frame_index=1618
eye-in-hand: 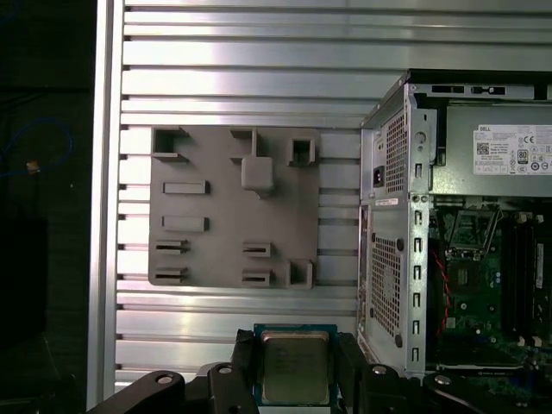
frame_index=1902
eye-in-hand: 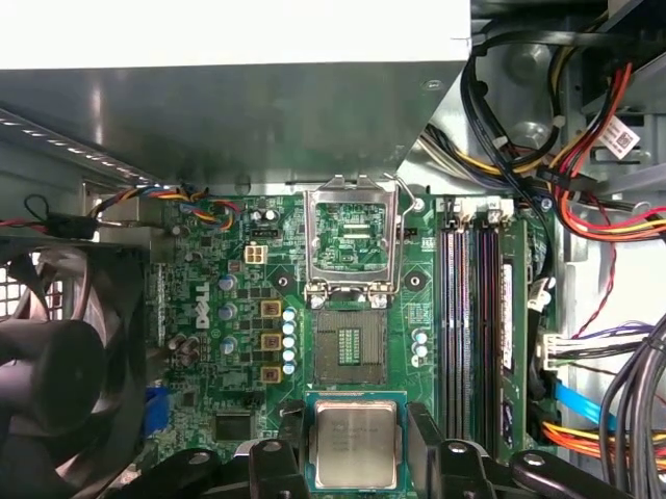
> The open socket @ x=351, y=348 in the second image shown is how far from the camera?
23.3 cm, roughly.
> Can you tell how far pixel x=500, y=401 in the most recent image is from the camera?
It's roughly 22.1 cm from the lens.
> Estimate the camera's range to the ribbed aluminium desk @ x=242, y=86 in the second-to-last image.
The depth is 44.9 cm.
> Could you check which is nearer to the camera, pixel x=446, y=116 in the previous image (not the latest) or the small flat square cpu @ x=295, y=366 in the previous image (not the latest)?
The small flat square cpu @ x=295, y=366 in the previous image (not the latest) sits closer.
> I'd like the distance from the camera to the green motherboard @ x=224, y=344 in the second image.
Maybe 22.7 cm.
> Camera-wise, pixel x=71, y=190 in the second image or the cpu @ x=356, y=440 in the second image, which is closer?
Going with the cpu @ x=356, y=440 in the second image.
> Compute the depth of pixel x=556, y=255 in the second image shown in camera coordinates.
It's roughly 24.2 cm from the lens.
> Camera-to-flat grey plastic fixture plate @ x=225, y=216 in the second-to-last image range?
Roughly 43.9 cm from the viewpoint.
